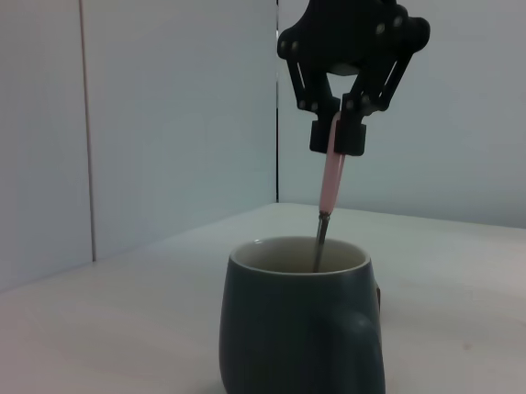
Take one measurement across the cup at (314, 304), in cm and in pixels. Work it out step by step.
Physical span ≈ 8.2 cm
Edges: (222, 304), (378, 304)
Span in pixels = 378 - 222 = 156 px
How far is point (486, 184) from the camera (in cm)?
81.3
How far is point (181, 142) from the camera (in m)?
0.734
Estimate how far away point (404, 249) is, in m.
0.663
